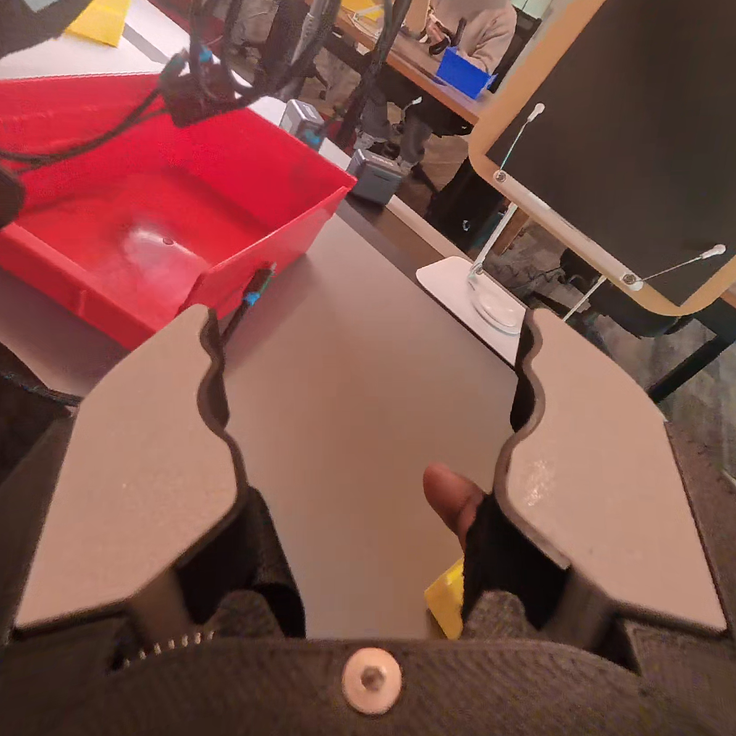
Operator: Give the depth of the spot at pixel (478, 213) relative to the camera.
(A) 235.1cm
(B) 1085.1cm
(C) 109.4cm
(D) 505.1cm
Robot: A
Operator: How far is the spot at pixel (346, 79) from where the picture was taken?
(A) 92.5cm
(B) 299.4cm
(C) 538.7cm
(D) 166.4cm
Robot: B
Operator: How far away does the spot at pixel (335, 611) sit from the point where this was shot?
(A) 46.5cm
(B) 21.2cm
(C) 31.4cm
Robot: C
Operator: What distance separates the spot at pixel (478, 213) from the spot at pixel (335, 611)?
(A) 407.8cm
(B) 229.6cm
Robot: B
Operator: Report the depth value at the spot at pixel (93, 559).
(A) 6.7cm
(B) 4.2cm
Robot: A
